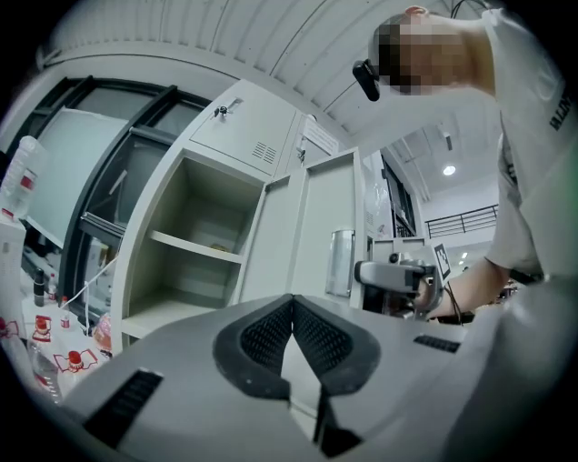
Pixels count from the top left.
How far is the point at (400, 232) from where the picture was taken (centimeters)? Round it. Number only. 288
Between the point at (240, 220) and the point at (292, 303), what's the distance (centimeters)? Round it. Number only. 66
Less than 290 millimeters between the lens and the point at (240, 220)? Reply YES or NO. NO
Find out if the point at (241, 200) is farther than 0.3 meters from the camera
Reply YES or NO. YES
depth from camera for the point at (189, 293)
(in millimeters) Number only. 533
